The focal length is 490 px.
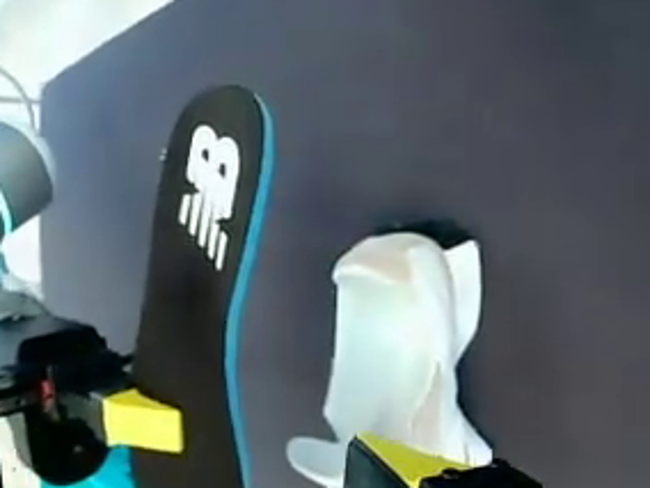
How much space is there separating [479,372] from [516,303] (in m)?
0.063

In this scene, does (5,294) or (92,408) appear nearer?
(92,408)

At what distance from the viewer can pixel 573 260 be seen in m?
0.333

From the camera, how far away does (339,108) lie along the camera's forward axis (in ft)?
1.494

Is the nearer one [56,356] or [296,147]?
[56,356]

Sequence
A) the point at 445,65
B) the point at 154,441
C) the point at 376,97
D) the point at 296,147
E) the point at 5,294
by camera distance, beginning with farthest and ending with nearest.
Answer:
the point at 296,147, the point at 376,97, the point at 445,65, the point at 5,294, the point at 154,441

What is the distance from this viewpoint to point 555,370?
1.108 ft

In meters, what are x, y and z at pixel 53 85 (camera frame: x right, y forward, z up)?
(-0.544, 0.856, 0.342)

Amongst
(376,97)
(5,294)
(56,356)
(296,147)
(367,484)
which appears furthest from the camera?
(296,147)

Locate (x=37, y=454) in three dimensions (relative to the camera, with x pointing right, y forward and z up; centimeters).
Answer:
(-17.7, 25.1, -13.9)

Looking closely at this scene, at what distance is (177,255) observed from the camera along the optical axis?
20.9 cm

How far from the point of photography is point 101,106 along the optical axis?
0.728 meters

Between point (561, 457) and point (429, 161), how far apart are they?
10.36 inches

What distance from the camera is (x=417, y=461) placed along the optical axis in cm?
8.9

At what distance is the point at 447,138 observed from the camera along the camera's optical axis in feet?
1.288

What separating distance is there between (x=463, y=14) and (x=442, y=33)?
0.026 meters

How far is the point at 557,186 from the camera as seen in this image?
339mm

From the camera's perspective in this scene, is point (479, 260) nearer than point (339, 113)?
Yes

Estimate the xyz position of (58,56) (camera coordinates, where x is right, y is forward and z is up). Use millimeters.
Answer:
(-1606, 2562, 1230)

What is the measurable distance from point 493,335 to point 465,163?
0.136 metres

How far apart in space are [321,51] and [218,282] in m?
0.345

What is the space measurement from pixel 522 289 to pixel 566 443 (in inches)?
4.93

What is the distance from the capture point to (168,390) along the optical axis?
21.4 centimetres
